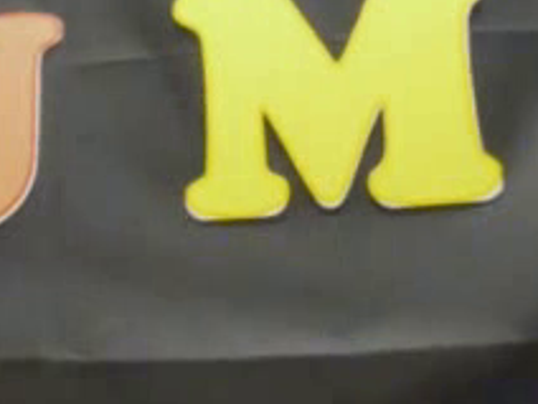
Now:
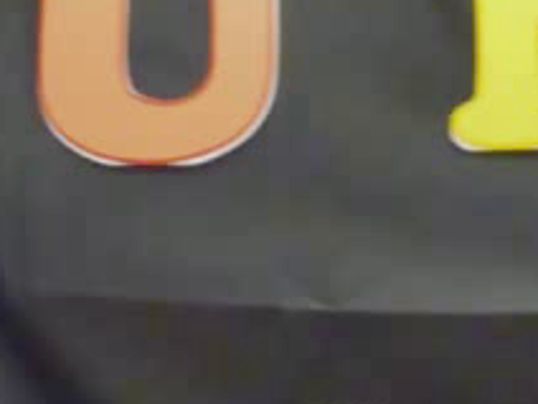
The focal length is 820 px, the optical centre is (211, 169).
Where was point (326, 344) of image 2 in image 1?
[83, 389]
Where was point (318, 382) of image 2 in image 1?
out of view
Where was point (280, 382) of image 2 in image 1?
out of view
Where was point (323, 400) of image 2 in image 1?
out of view
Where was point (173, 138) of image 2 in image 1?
out of view
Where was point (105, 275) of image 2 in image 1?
out of view
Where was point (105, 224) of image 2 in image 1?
out of view
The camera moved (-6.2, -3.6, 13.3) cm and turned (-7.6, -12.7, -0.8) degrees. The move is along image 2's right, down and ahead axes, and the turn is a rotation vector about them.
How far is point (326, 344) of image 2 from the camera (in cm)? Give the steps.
In image 1: (83, 389)
Lens distortion: too large to triangulate
Depth by eye ≈ 77.7 cm
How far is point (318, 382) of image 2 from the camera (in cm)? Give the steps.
In image 1: out of view, so can't triangulate
Depth by eye ≈ 78.0 cm
